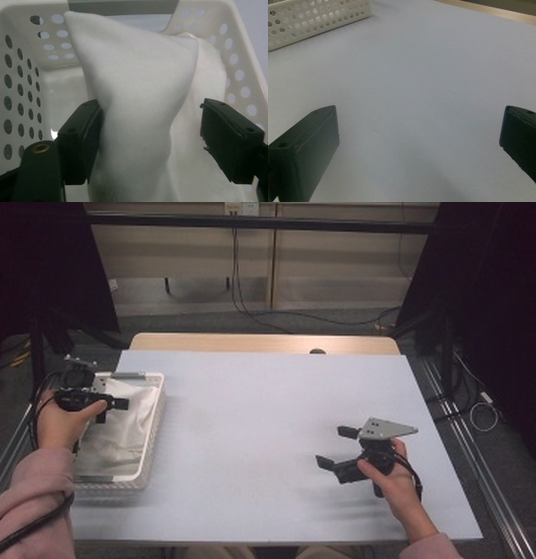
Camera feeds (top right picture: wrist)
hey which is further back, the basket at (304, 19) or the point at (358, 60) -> the basket at (304, 19)
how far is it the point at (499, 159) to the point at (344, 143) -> 14.5 cm
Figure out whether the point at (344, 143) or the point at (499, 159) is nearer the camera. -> the point at (499, 159)
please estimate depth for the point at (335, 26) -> 39.1 cm
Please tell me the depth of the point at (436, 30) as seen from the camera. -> 34.3 cm
